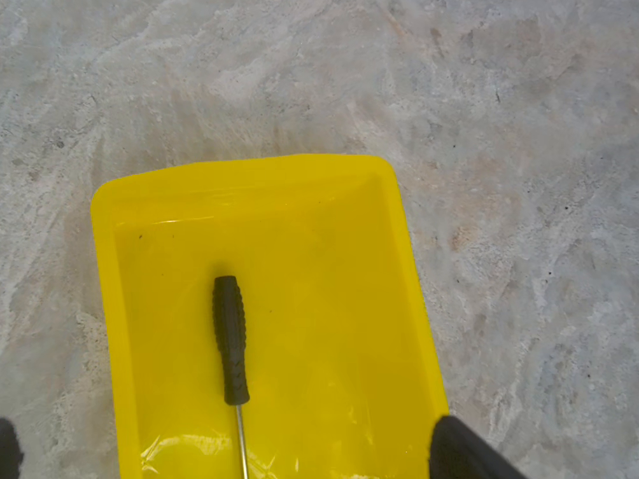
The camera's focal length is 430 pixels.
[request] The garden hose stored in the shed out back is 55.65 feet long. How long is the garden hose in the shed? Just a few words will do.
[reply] 55.65 feet long
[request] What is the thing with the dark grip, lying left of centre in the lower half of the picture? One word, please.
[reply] Screwdriver
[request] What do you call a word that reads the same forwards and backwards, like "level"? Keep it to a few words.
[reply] A palindrome
[request] Please tell me the depth of the spot at [507, 478] as seen from the camera. (in cm)
[reply] 8.6
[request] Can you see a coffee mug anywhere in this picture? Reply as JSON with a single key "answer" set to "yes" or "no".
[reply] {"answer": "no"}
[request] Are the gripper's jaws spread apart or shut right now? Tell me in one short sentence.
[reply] The gripper is open.
